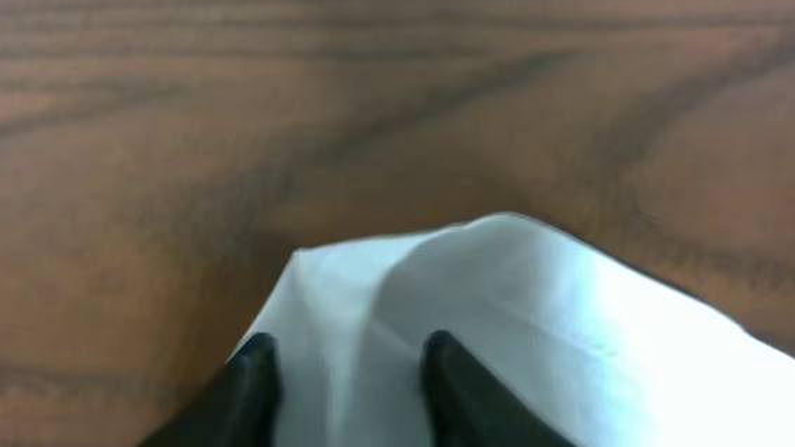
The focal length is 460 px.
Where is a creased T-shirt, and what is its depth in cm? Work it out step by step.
Pixel: (634, 367)
Opposite edges: (250, 330), (742, 330)
Size in pixels = 742 - 250 = 492 px
Real size ~ 10.8 cm
Depth = focal length * real size / size in pixels = 460 * 10.8 / 492 = 10.1 cm
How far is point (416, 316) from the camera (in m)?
0.102
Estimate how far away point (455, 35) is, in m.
0.128
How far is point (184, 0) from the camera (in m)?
0.134
